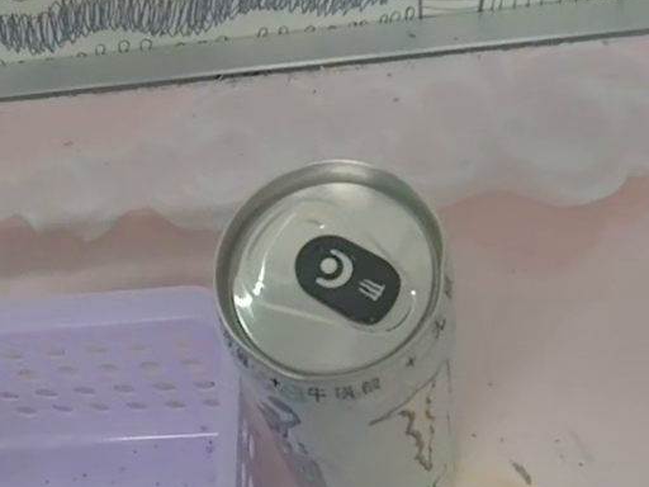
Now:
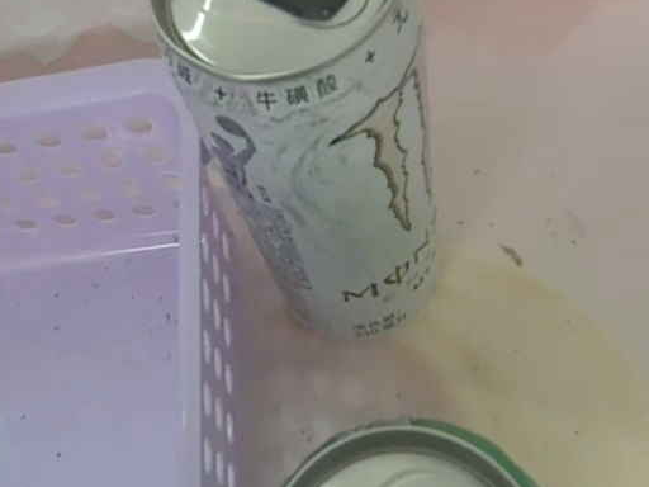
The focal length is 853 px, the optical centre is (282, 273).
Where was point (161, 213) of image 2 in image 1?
[192, 408]
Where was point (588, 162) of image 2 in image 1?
[595, 386]
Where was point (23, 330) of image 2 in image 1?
out of view
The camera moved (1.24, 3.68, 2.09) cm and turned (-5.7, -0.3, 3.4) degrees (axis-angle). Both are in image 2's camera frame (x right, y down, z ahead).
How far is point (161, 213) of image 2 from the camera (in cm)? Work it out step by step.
Same point in image 1: (192, 408)
Lens distortion: small, but non-square pixels can throw off triangulation
Depth by eye ~ 30.3 cm
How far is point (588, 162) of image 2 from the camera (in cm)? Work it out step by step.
Same point in image 1: (595, 386)
Lens distortion: small, but non-square pixels can throw off triangulation
Depth by eye ~ 30.1 cm
